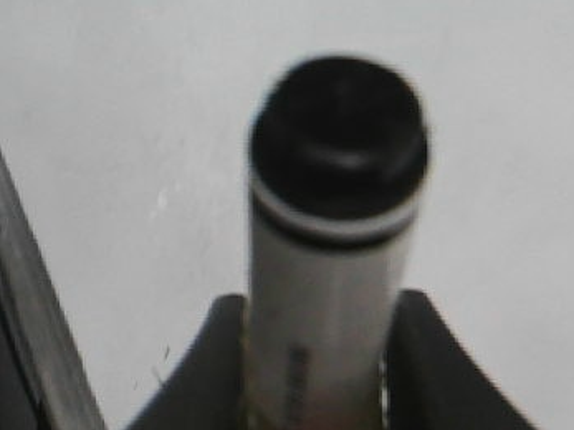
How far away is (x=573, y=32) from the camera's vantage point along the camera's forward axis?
300 mm

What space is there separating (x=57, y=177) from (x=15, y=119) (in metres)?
0.050

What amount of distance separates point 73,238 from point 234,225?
80 mm

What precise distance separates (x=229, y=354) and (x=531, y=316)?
0.653 ft

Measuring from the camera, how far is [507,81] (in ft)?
1.002

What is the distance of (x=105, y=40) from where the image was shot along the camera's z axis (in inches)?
16.05

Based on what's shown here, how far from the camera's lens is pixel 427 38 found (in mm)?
328

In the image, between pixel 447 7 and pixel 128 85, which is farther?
pixel 128 85

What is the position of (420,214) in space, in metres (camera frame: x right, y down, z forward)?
(0.050, 0.000, 0.303)

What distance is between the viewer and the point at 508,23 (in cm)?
31.3

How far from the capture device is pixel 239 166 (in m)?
0.344

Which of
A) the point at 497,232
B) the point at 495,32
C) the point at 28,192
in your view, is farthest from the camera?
the point at 28,192

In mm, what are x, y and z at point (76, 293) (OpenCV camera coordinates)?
(-89, 33, 356)

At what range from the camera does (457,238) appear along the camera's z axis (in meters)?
0.294

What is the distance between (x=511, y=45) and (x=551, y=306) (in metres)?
0.104

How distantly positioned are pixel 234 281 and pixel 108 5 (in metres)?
0.178

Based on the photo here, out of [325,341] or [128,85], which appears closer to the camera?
[325,341]

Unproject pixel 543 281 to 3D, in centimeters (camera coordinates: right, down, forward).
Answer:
(8.7, 2.3, 27.5)

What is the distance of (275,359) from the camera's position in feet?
0.302

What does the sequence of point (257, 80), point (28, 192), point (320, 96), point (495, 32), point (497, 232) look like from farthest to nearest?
point (28, 192)
point (257, 80)
point (495, 32)
point (497, 232)
point (320, 96)

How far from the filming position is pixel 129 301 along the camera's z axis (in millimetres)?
343

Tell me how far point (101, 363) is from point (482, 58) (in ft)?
0.639

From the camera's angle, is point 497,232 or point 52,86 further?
point 52,86
